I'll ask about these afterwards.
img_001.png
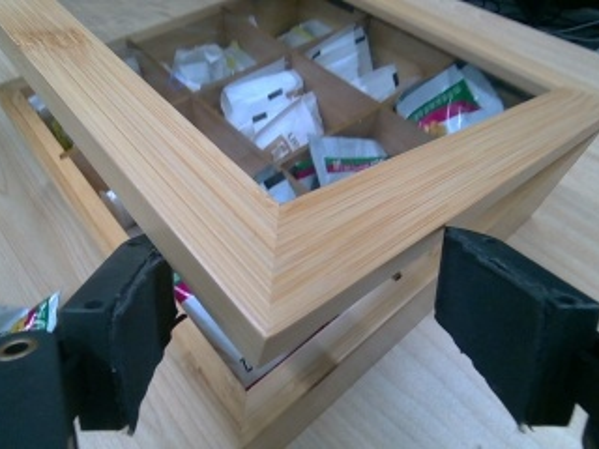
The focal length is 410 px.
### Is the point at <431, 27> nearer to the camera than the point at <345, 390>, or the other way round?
the point at <345, 390>

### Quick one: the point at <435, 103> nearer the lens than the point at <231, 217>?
no

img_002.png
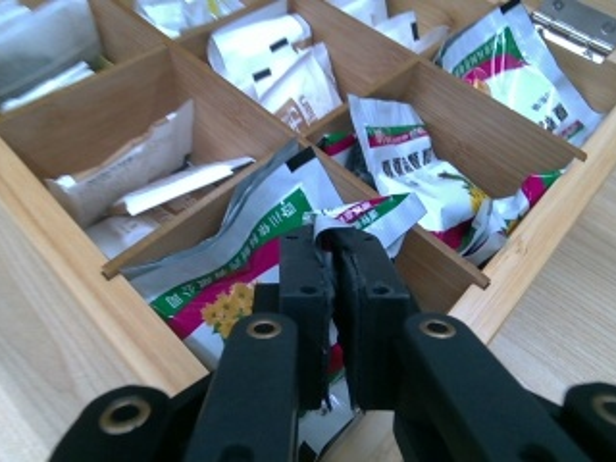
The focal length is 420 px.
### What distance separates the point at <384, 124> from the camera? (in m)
0.154 m

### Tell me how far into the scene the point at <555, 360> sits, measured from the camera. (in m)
0.185 m

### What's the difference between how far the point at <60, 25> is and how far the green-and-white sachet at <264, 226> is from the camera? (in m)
0.043 m

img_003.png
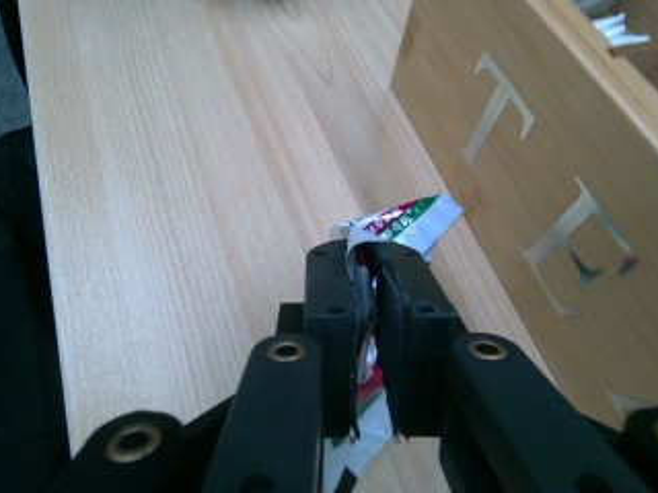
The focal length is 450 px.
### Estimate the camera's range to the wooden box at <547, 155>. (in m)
0.127 m

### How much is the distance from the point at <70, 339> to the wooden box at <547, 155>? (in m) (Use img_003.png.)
0.153 m

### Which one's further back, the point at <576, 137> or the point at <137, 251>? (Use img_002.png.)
the point at <576, 137>

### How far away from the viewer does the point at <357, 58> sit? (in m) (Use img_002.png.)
0.188 m

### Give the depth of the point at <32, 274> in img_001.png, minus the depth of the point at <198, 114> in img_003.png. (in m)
0.036 m

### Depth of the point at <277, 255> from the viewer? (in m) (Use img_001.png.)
0.084 m

